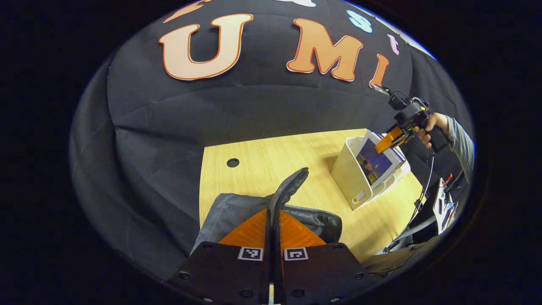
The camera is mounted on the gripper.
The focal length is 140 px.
In this photo, does the blue-covered book at (374, 163) lie less than 200 millimetres from the point the shot was taken from?
A: Yes
B: No

B

If I'm looking through this camera, how far away is the wooden table at (271, 159)?
A: 411 millimetres
B: 624 millimetres
C: 947 millimetres

B

In terms of depth, which comes first from the camera: the white bookshelf at (349, 176) or the spot at pixel (172, 153)?
A: the spot at pixel (172, 153)
B: the white bookshelf at (349, 176)

B

Work out how far the grey schoolbag at (230, 209) is from the camera's viewpoint.
A: 216 millimetres
B: 386 millimetres

B

